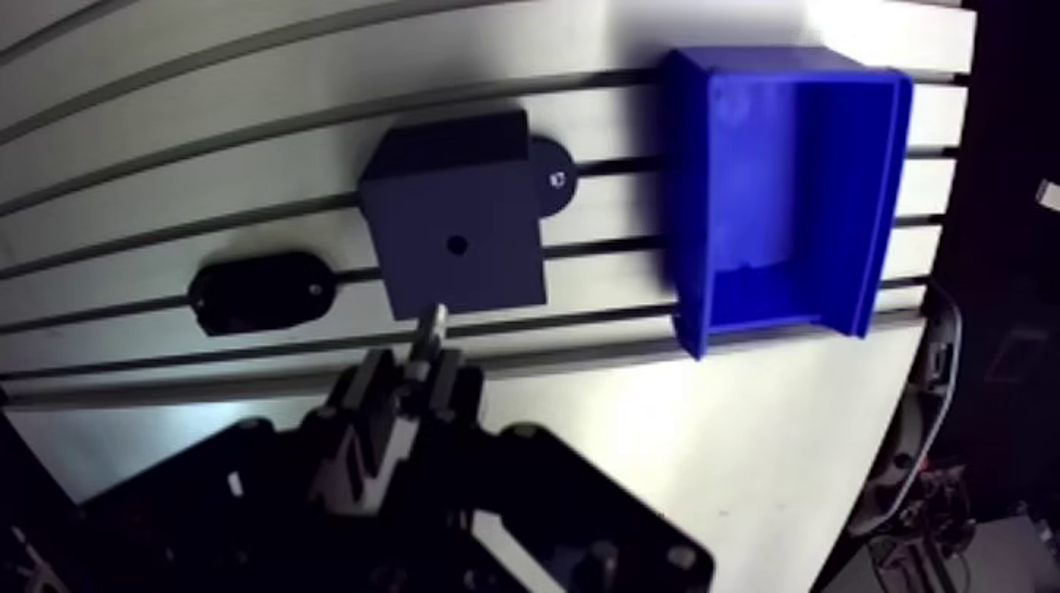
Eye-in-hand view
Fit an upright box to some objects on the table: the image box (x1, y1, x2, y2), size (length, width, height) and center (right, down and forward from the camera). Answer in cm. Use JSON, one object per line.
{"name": "blue plastic bin", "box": [661, 47, 912, 358], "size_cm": [16.4, 11.0, 7.2], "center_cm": [12.8, -4.8, 29.3]}
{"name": "black oval plastic part", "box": [188, 252, 336, 336], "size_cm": [9.9, 3.8, 2.1], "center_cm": [-16.6, -0.3, 34.4]}

